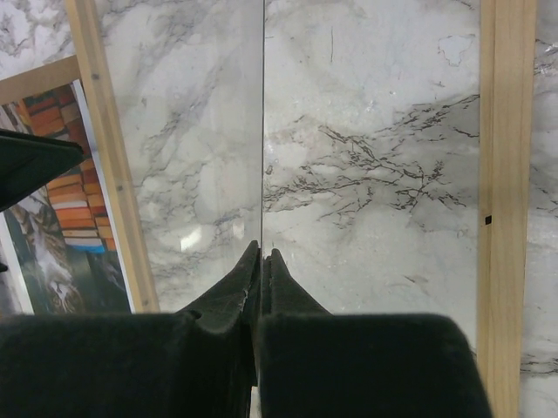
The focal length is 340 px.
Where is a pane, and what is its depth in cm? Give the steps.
Position in the image: (370, 143)
Opposite edges: (265, 170), (476, 172)
Size in pixels = √((476 − 265)² + (172 − 170)²) = 211 px
Real size ≈ 13.6 cm
Distance = focal length × real size ÷ size in pixels = 340 × 13.6 ÷ 211 = 21.9 cm
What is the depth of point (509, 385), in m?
0.201
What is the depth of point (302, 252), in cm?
25.5
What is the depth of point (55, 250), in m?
0.446
